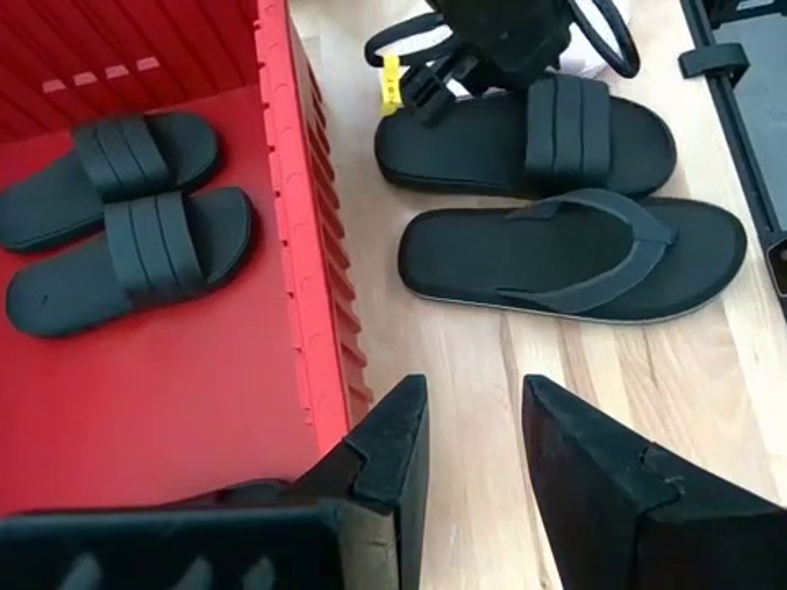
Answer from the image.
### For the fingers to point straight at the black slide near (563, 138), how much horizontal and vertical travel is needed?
Right 10.4 cm, up 3.2 cm

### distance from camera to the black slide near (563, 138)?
About 45.0 cm

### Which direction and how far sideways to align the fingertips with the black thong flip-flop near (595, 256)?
Right 12.7 cm

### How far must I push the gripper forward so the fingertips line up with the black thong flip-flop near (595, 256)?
About 32.5 cm

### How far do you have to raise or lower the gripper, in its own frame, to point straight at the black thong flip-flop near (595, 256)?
Down 5.8 cm

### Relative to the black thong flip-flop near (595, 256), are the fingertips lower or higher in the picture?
Lower

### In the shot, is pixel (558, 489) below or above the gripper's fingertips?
Below

